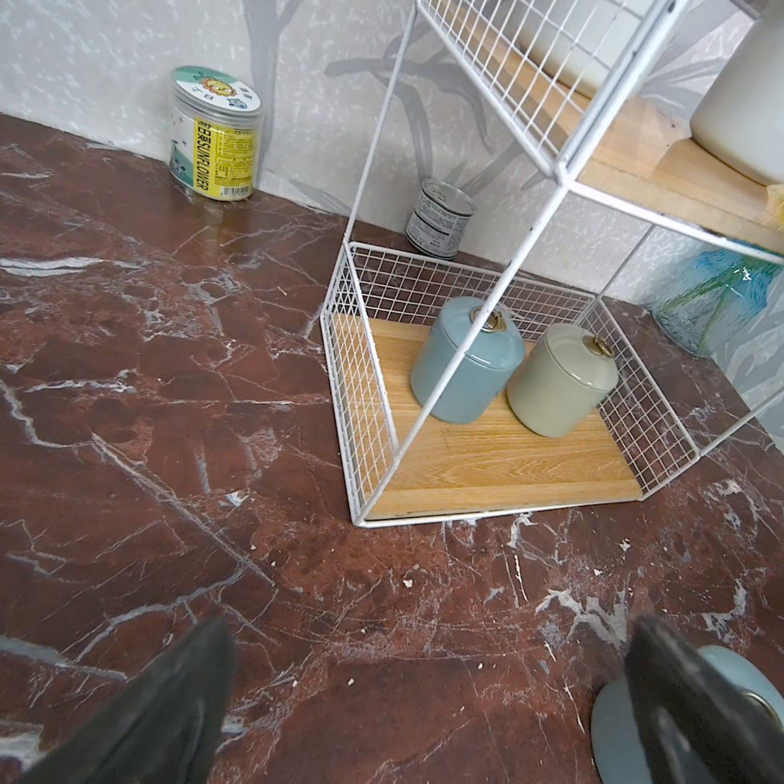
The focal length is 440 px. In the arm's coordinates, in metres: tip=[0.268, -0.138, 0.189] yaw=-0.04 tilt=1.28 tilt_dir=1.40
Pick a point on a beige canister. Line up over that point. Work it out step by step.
Beige canister: pixel (565, 377)
Where the gripper would land: (278, 759)
Gap right in the picture ≈ 0.169 m
Gap up in the picture ≈ 0.241 m
Picture right, in the arm's axes = (cos(yaw), sin(yaw)) = (cos(-0.04), sin(-0.04)) = (0.999, -0.040)
Picture up, in the arm's axes = (-sin(yaw), cos(yaw)) = (0.040, 0.999)
Move = gap right × picture right + gap up × picture up = 0.169 × (0.999, -0.040) + 0.241 × (0.040, 0.999) = (0.178, 0.234) m
New position = tip + move = (0.268, -0.138) + (0.178, 0.234) = (0.446, 0.096) m
Distance to move = √(0.178² + 0.234²) = 0.294 m
Already lined up (within 0.02 m)? 0.294 ≥ 0.02, so no
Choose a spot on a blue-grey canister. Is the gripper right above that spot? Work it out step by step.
Blue-grey canister: pixel (495, 355)
Where the gripper would land: (278, 759)
Gap right in the picture ≈ 0.093 m
Gap up in the picture ≈ 0.224 m
Picture right, in the arm's axes = (cos(yaw), sin(yaw)) = (cos(-0.04), sin(-0.04)) = (0.999, -0.040)
Picture up, in the arm's axes = (-sin(yaw), cos(yaw)) = (0.040, 0.999)
Move = gap right × picture right + gap up × picture up = 0.093 × (0.999, -0.040) + 0.224 × (0.040, 0.999) = (0.102, 0.220) m
New position = tip + move = (0.268, -0.138) + (0.102, 0.220) = (0.370, 0.082) m
Distance to move = √(0.102² + 0.220²) = 0.242 m
Lined up (within 0.02 m)? 0.242 ≥ 0.02, so no
